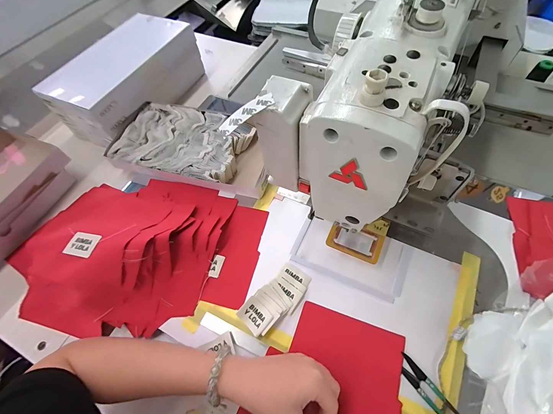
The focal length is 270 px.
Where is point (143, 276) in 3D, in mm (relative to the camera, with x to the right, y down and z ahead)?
(-188, 98, 395)

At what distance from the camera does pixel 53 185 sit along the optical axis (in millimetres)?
532

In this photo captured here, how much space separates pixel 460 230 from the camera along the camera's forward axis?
0.425 meters

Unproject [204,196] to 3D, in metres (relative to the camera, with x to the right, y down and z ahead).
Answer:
(-0.129, -0.020, 0.498)

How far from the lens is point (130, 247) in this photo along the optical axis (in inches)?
15.14

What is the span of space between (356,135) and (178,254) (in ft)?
1.047

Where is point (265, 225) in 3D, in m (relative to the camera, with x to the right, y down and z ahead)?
(-0.017, 0.032, 0.463)

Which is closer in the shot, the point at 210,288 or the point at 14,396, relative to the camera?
the point at 14,396

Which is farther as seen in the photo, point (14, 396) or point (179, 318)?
point (179, 318)

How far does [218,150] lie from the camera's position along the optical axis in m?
0.516

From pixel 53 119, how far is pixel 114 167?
0.234m

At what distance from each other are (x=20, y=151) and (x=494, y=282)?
2.884 feet

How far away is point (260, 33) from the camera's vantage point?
3.093 feet

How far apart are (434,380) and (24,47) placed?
1332 mm

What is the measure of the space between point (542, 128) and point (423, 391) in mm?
492

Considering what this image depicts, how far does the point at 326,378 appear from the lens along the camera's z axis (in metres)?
0.290

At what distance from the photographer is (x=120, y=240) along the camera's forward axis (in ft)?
1.271

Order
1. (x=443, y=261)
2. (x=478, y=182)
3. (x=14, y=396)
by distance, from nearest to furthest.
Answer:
(x=14, y=396)
(x=443, y=261)
(x=478, y=182)

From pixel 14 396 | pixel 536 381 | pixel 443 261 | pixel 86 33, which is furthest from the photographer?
pixel 86 33

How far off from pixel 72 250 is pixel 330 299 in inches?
14.72

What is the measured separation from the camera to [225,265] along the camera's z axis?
0.431 m

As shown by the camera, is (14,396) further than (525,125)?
No

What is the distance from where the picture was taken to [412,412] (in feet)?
1.045
